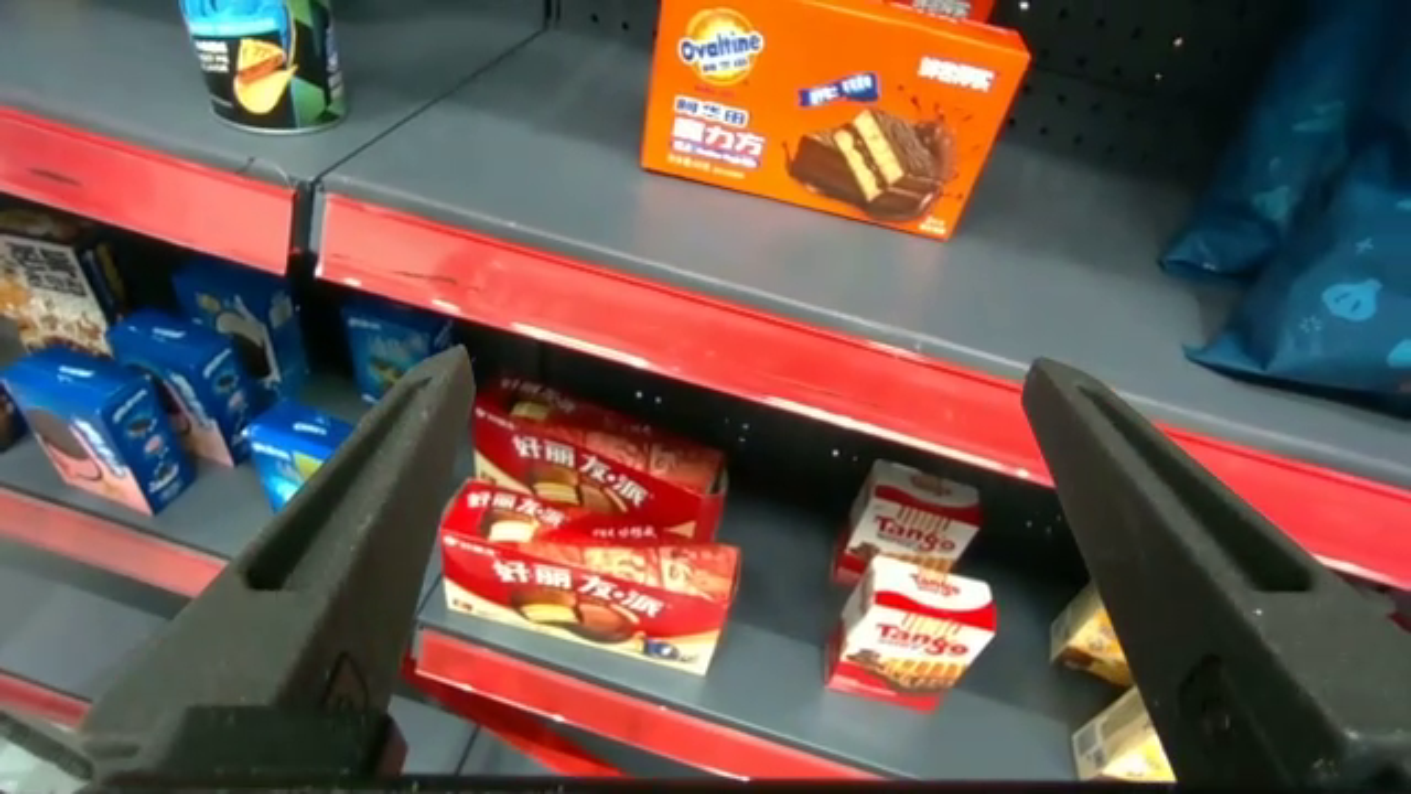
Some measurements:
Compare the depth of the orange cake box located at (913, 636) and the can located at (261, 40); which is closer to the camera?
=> can
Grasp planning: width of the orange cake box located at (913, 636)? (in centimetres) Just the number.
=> 11.3
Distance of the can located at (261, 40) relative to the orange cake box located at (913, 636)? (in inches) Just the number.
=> 22.5
